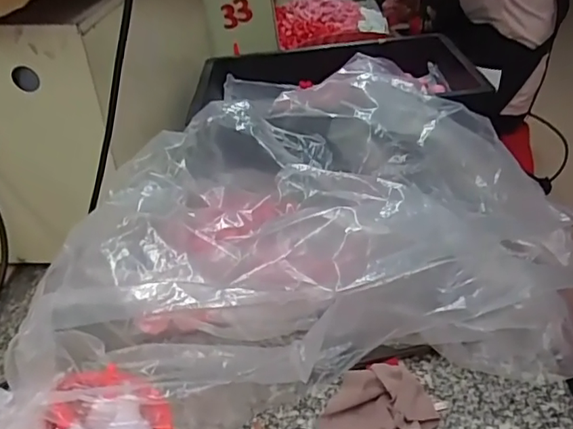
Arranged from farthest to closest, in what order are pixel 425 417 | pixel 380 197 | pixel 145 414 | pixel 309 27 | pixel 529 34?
1. pixel 309 27
2. pixel 529 34
3. pixel 380 197
4. pixel 425 417
5. pixel 145 414

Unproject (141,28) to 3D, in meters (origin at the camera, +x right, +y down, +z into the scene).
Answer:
(-0.252, -0.328, 0.992)

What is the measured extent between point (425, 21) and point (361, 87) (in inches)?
30.67

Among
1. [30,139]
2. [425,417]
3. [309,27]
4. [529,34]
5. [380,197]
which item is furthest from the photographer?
[309,27]

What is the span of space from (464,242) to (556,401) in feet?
0.508

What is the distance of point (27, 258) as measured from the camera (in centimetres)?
69.0

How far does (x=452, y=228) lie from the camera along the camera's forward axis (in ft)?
1.471

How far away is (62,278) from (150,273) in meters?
0.065

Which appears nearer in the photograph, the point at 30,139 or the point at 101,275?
the point at 101,275

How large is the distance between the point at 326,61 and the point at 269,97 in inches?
4.94

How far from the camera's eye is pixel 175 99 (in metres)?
1.122

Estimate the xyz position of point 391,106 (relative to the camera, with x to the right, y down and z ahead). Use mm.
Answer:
(126, -128, 636)

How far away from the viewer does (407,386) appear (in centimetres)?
43.5

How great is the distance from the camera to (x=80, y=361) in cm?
41.2

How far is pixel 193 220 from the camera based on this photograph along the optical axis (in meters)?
0.442

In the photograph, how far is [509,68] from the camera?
1.196 m

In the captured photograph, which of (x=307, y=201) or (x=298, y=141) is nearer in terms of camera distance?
(x=307, y=201)

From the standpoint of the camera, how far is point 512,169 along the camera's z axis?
61.6 cm

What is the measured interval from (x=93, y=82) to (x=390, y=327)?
373mm

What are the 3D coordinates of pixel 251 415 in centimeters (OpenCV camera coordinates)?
(-2.9, 17.3, 46.1)

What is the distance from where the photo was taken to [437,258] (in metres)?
0.419

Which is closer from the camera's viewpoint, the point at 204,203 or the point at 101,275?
the point at 101,275

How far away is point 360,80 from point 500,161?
0.638ft
